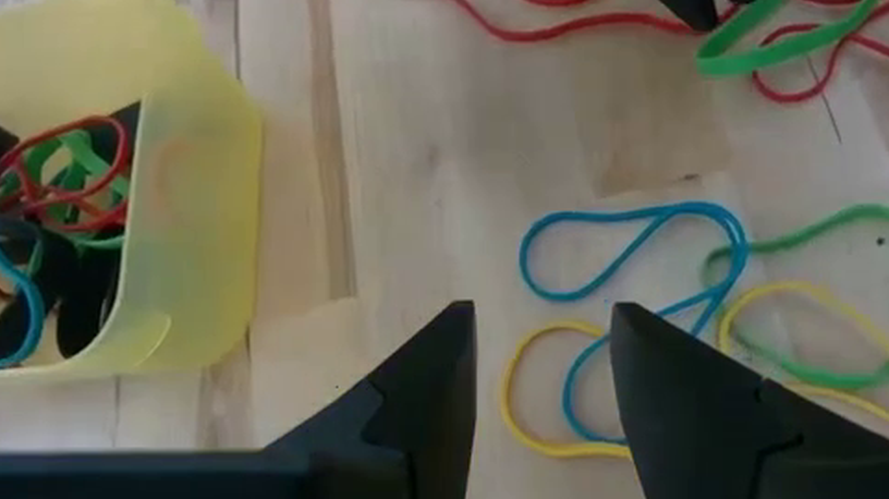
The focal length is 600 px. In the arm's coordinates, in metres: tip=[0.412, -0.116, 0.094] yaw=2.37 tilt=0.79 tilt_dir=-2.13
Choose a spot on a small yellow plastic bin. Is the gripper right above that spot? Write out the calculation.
Small yellow plastic bin: pixel (85, 52)
Going straight down, the gripper lands at: (581, 391)
Error right in the picture: about -0.170 m
Error up in the picture: about 0.118 m
Picture right, in the arm's axes = (cos(yaw), sin(yaw)) = (cos(2.37), sin(2.37)) = (-0.717, 0.697)
Picture up, in the arm's axes = (-sin(yaw), cos(yaw)) = (-0.697, -0.717)
Move = error right * picture right + error up * picture up = -0.170 * (-0.717, 0.697) + 0.118 * (-0.697, -0.717) = (0.040, -0.203) m
New position = tip + move = (0.412, -0.116) + (0.040, -0.203) = (0.452, -0.319) m
Length of the move = sqrt(0.040^2 + (-0.203)^2) = 0.207 m
Lined up (within 0.02 m)? 0.207 >= 0.02, so no
